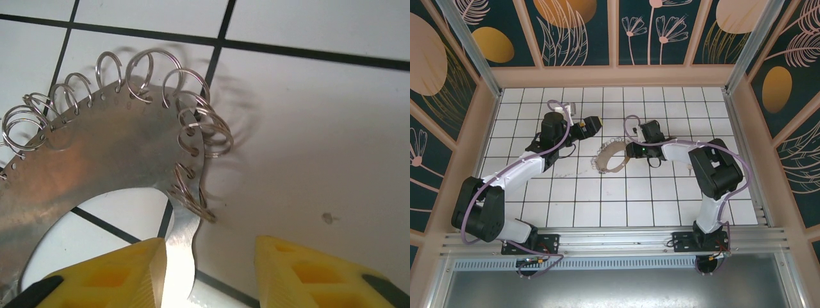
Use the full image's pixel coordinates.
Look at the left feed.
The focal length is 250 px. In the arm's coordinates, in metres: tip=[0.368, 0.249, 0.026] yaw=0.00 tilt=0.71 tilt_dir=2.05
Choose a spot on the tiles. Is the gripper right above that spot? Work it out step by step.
Tiles: at (320, 129)
Going straight down, the gripper lands at: (222, 244)
Gap right in the picture ≈ 0.041 m
Gap up in the picture ≈ 0.044 m
Picture right, in the arm's axes = (cos(yaw), sin(yaw)) = (cos(0.00), sin(0.00)) = (1.000, 0.000)
Picture up, in the arm's axes = (-sin(yaw), cos(yaw)) = (0.000, 1.000)
Move = gap right * picture right + gap up * picture up = 0.041 * (1.000, 0.000) + 0.044 * (0.000, 1.000) = (0.041, 0.044) m
New position = tip + move = (0.368, 0.249) + (0.041, 0.044) = (0.409, 0.293) m
Distance to move = sqrt(0.041^2 + 0.044^2) = 0.060 m
Lined up (within 0.02 m)? 0.060 >= 0.02, so no
